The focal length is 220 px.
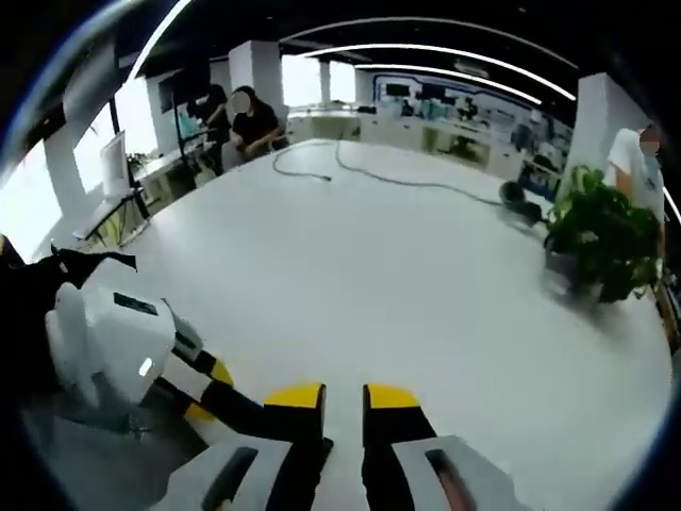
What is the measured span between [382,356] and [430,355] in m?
0.058

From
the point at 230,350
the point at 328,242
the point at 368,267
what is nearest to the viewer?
the point at 230,350

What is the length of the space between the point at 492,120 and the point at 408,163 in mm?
4003

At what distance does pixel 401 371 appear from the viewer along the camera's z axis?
8.98 inches

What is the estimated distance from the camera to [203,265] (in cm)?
36.0

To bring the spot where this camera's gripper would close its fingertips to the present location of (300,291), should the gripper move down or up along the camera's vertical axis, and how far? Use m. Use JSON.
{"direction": "up", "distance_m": 0.034}

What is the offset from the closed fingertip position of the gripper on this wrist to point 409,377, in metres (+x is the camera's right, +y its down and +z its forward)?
(0.063, 0.056, 0.094)

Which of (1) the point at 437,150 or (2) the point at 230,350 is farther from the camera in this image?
(1) the point at 437,150

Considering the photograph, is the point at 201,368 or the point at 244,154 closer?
the point at 201,368

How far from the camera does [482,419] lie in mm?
173

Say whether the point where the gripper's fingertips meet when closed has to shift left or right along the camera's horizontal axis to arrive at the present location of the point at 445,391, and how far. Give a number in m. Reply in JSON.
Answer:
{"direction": "right", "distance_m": 0.103}

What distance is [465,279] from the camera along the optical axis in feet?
1.064

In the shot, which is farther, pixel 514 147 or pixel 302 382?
pixel 514 147

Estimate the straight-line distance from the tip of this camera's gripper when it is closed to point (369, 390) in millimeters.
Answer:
37

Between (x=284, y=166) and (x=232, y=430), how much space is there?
0.801m

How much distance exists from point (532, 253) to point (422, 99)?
461.7 cm

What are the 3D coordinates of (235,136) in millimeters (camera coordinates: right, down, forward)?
(-933, -1236, 1552)

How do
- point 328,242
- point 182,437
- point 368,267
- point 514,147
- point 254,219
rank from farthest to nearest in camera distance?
point 514,147, point 254,219, point 328,242, point 368,267, point 182,437

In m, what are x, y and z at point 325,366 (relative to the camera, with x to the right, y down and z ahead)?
(-0.018, 0.100, 0.235)

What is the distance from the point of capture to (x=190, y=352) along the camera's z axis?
0.529 feet

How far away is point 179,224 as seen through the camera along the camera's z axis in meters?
0.487

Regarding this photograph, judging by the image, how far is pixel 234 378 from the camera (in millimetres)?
221

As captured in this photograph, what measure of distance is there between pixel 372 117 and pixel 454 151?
1.444 m

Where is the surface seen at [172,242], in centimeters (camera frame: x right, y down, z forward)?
(-40.5, -8.2, 42.7)

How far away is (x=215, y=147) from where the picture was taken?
1652 mm

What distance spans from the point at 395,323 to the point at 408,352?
44 millimetres

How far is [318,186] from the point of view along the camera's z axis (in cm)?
57.6
